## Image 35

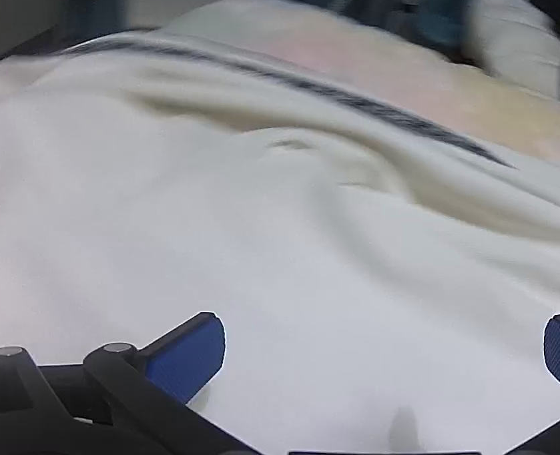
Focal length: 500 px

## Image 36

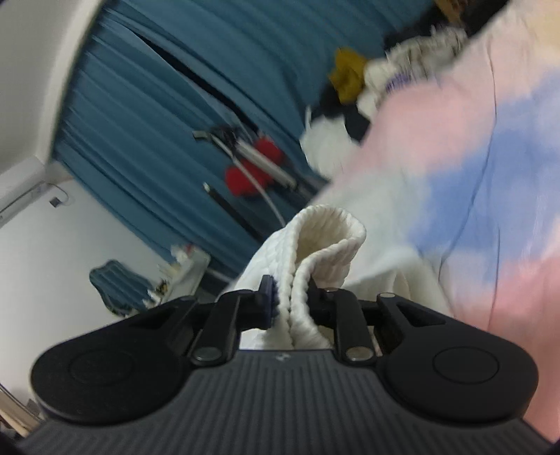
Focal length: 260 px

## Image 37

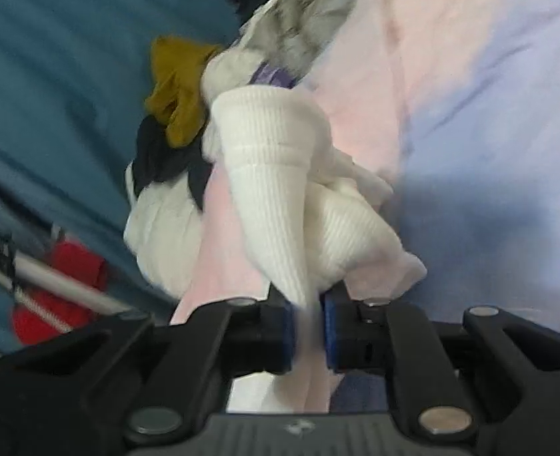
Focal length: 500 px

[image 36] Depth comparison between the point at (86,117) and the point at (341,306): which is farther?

The point at (86,117)

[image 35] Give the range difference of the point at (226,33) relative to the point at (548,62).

Approximately -19.9 in

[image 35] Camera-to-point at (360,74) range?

Approximately 22.0 in

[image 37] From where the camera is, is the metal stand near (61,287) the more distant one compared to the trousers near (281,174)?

Yes

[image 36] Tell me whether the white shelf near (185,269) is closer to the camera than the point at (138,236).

Yes

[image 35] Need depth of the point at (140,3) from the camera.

Approximately 48.8 in

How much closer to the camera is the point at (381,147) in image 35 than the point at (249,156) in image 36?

40.1 in

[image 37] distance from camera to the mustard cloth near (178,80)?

Approximately 43.8 in

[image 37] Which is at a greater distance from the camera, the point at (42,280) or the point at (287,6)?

The point at (42,280)

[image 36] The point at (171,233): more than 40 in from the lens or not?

Yes

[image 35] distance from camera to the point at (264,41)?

Approximately 22.6 in

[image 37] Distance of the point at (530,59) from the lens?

Approximately 10.7 in

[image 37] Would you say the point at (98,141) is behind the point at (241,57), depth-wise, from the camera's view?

Yes

